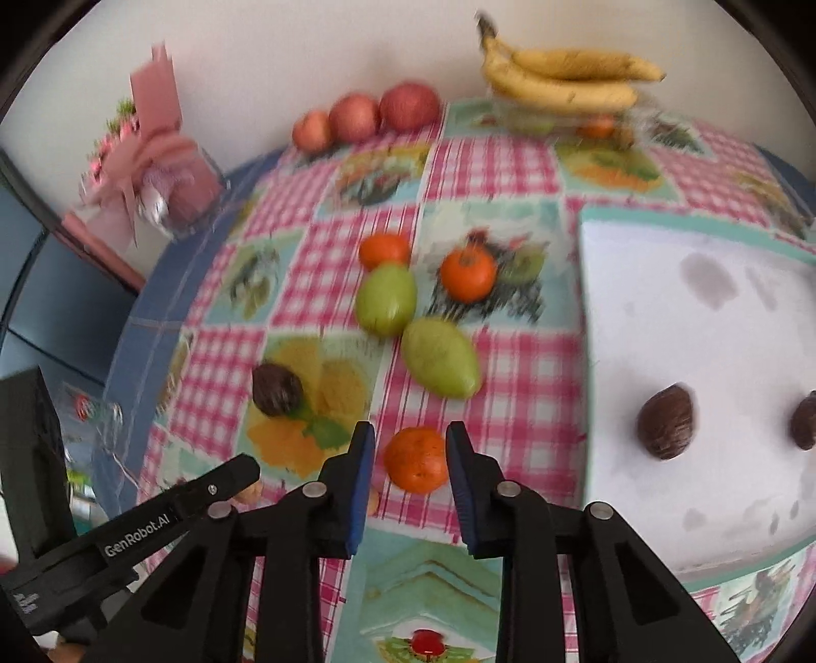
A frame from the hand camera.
Sweeping across the image from its left edge, which of the dark brown round fruit at pixel <276, 387> or the small orange fruit at pixel <468, 270> would the gripper draw level with first?
A. the small orange fruit
B. the dark brown round fruit
B
If a sheet slid horizontally across the camera's lens and covered the dark brown round fruit at pixel <276, 387> before the small orange fruit at pixel <468, 270>, which side did it come in from, left or right?
A. right
B. left
B
If you convert top-origin pixel y to y-up coordinates using y' = height - y, which has the smaller y', the small orange fruit at pixel <468, 270> or the dark brown round fruit at pixel <276, 387>?
A. the small orange fruit
B. the dark brown round fruit
B
